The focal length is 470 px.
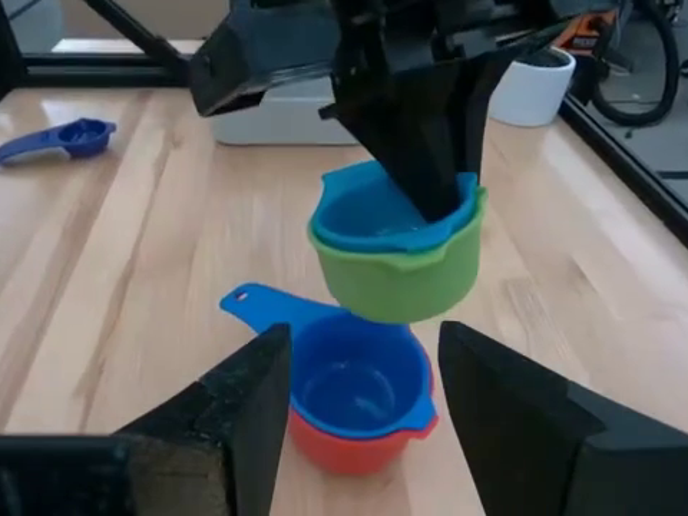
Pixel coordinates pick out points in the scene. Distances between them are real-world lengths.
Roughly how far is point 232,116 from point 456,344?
44.8 centimetres

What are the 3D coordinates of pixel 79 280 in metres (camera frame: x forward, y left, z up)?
(0.350, 0.207, -0.017)

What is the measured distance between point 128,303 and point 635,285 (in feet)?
1.327

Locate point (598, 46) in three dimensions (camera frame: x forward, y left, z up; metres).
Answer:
(2.790, -1.487, 1.239)

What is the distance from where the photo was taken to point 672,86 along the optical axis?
2747 mm

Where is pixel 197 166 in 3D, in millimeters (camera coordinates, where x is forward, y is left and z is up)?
(476, 153, 95)

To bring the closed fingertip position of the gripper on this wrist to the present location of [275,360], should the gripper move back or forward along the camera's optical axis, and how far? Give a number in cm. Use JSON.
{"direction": "back", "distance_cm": 2.6}

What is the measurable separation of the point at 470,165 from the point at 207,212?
0.934 feet

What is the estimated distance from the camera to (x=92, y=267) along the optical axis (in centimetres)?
36.0

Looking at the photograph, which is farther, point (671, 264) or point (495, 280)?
point (671, 264)

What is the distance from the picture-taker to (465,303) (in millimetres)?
364

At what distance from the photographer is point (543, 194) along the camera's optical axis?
483 millimetres

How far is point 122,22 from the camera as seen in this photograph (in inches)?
21.84

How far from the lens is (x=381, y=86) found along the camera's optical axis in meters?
0.166

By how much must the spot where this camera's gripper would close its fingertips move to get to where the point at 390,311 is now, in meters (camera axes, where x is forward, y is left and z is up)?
(0.073, -0.013, -0.001)

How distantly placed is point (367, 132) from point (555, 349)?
230 millimetres

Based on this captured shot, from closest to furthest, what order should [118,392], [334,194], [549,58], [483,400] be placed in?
[483,400] < [334,194] < [118,392] < [549,58]

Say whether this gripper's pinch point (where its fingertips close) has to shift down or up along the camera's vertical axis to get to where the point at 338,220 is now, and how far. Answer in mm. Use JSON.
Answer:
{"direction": "up", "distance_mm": 36}

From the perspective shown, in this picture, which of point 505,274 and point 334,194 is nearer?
point 334,194

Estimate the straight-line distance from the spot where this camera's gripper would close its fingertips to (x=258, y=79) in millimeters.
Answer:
79

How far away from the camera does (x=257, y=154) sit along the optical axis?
503 mm

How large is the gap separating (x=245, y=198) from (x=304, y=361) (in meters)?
0.219

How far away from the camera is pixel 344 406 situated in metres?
0.279

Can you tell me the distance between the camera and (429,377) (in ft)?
0.811

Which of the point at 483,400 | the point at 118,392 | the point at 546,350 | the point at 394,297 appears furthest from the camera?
the point at 546,350

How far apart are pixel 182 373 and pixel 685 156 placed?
2.823m

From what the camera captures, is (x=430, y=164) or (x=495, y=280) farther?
(x=495, y=280)
